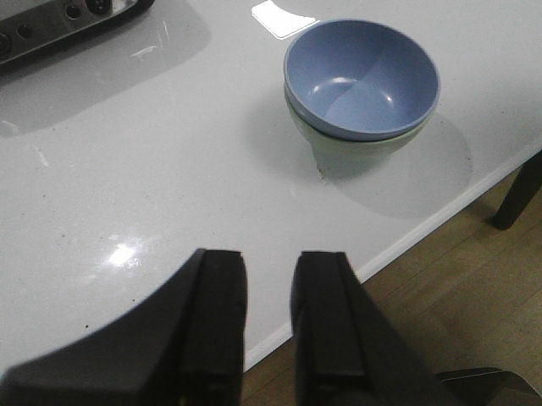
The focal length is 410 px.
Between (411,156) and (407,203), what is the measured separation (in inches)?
2.05

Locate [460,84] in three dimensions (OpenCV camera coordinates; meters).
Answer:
(0.198, -0.105, 0.440)

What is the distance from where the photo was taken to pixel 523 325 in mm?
1031

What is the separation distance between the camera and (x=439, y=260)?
3.727ft

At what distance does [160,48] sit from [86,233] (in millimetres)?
248

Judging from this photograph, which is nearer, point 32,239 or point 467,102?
point 32,239

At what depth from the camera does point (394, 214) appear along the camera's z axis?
0.359 m

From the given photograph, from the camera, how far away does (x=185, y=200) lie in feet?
1.246

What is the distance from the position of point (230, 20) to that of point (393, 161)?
0.924 feet

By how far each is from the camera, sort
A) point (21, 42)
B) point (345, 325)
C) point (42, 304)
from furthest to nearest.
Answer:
point (21, 42) > point (42, 304) > point (345, 325)

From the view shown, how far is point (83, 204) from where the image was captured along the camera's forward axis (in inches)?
15.11

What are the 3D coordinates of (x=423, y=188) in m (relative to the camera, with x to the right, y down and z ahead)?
(0.136, 0.004, 0.372)

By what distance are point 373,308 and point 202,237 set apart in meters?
0.279

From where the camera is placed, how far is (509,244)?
3.770ft

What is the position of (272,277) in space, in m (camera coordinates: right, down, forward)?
(0.000, 0.075, 0.334)

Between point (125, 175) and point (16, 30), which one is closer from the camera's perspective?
point (125, 175)

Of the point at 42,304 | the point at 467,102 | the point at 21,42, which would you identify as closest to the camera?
the point at 42,304

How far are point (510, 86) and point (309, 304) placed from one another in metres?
0.436

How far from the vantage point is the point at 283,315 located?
0.317 meters

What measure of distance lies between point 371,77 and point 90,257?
1.015ft

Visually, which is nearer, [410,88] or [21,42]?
[410,88]

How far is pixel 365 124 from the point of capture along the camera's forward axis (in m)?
0.391

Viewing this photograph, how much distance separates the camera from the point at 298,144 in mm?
408
